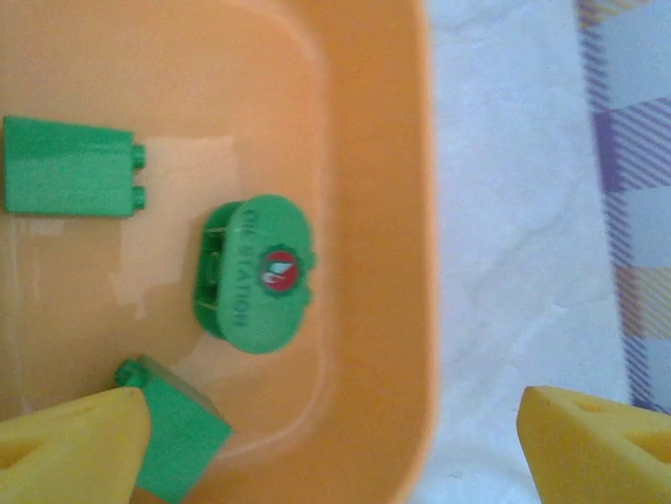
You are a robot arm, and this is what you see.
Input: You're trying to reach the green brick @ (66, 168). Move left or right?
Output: left
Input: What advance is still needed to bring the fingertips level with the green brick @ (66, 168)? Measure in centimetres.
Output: 7.0
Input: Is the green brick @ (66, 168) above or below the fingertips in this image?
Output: above
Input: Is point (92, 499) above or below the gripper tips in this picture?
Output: below
